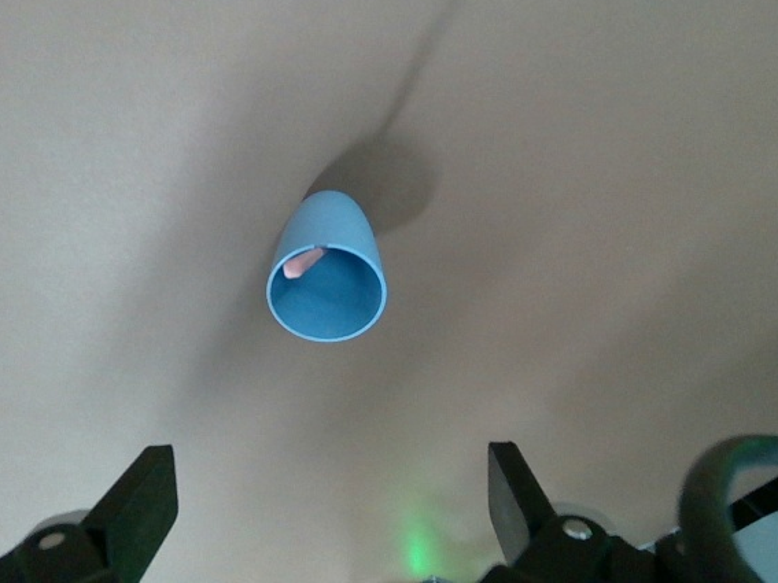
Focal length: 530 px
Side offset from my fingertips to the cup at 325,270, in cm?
2.0 cm left, roughly.
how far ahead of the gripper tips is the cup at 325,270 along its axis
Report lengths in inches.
I'd say 10.0 in.
